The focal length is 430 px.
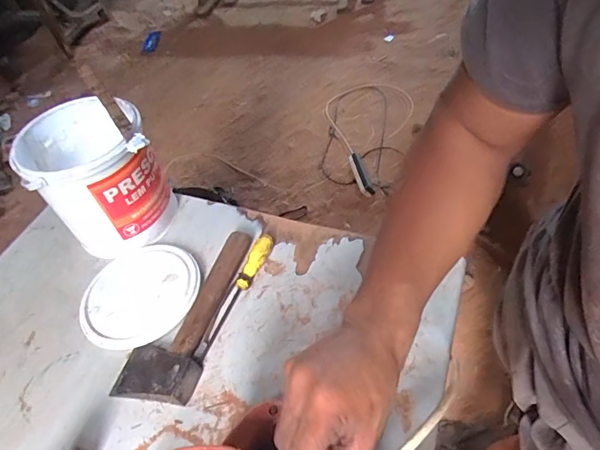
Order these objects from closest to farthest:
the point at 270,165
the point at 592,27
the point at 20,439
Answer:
the point at 592,27, the point at 20,439, the point at 270,165

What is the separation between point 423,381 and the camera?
53.4 centimetres

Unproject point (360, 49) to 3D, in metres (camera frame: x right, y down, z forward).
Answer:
(0.300, -0.863, 2.138)

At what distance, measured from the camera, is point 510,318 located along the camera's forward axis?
1.961 feet

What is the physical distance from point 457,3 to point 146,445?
249.2cm

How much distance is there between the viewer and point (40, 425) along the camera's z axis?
0.542 m

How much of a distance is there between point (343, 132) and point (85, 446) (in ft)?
5.096

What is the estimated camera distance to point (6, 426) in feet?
1.788

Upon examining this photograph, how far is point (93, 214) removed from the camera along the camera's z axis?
64.3 centimetres

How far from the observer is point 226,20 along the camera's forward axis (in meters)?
2.354

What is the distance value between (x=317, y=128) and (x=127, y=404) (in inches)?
60.01

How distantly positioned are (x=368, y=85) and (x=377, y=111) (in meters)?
0.177

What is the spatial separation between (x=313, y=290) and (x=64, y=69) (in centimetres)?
249.1

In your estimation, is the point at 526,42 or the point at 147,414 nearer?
the point at 526,42

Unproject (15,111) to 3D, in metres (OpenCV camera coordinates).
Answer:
(-1.464, -0.584, 2.233)

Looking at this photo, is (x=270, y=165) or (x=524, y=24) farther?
(x=270, y=165)

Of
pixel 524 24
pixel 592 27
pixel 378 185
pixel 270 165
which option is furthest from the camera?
pixel 270 165

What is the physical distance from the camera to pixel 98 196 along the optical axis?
0.605 m

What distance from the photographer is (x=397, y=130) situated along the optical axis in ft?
5.898

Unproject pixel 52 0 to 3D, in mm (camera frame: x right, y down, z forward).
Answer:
(-1332, -1208, 2337)

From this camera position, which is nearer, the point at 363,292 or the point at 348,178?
the point at 363,292

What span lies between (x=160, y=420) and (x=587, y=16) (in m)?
0.566

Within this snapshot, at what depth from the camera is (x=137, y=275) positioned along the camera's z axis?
0.667 meters
